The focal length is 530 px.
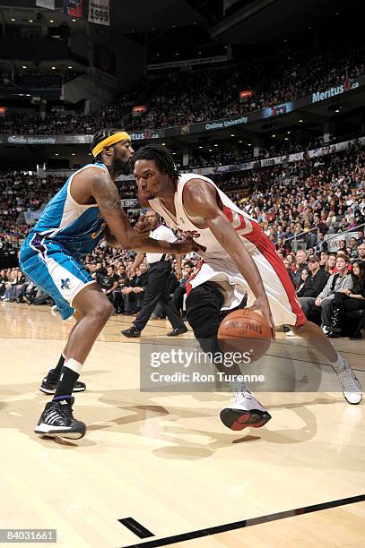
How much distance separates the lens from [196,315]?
3090 mm

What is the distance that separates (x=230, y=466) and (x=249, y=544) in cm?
71

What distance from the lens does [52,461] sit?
232 centimetres

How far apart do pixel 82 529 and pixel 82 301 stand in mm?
1423

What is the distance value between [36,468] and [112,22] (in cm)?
3346

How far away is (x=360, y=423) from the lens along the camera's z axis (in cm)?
289

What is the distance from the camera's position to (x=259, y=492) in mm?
1950

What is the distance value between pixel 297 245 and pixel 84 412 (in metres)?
9.69

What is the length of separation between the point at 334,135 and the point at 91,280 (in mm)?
24389

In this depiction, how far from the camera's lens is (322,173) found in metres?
19.8

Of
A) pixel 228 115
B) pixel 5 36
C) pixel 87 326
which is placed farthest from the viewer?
pixel 5 36

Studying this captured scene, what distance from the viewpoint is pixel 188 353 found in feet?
18.5

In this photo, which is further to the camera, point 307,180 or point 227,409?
point 307,180

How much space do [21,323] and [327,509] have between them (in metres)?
7.85

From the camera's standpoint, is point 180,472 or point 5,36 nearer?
point 180,472

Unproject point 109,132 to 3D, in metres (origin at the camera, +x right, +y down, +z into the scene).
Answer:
(-0.43, -0.83, 3.13)

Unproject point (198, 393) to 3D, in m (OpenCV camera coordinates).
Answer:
(0.11, 0.85, 3.76)

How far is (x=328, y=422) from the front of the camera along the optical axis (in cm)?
295

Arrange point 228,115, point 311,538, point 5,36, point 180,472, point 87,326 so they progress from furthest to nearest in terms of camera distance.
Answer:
point 5,36, point 228,115, point 87,326, point 180,472, point 311,538

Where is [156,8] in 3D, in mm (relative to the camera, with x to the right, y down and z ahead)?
(-1421, -14529, 29031)

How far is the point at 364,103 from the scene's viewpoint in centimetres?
2206

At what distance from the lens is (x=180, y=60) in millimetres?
33750

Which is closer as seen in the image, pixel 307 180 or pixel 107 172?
pixel 107 172
